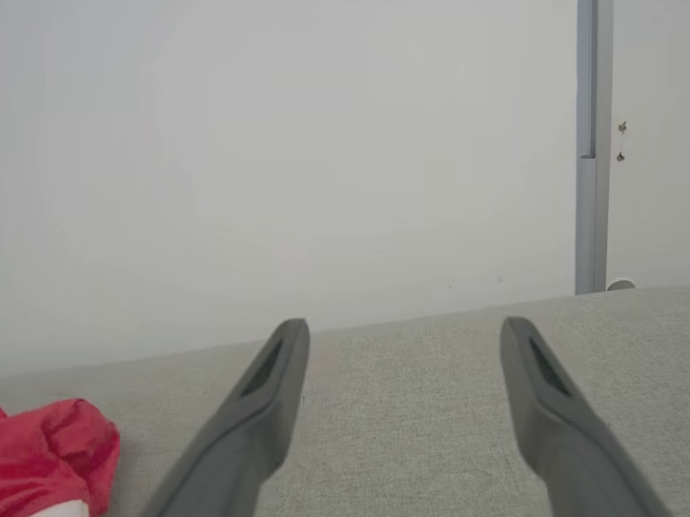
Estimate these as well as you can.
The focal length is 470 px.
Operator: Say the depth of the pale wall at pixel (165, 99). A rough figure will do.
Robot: 537 millimeters
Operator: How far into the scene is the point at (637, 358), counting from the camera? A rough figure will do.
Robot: 334 millimeters
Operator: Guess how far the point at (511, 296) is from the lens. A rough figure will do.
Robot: 606 millimeters
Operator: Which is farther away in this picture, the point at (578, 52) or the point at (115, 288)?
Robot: the point at (115, 288)
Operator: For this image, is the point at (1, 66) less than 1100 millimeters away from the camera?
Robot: yes
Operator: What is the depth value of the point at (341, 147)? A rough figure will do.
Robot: 549 millimeters
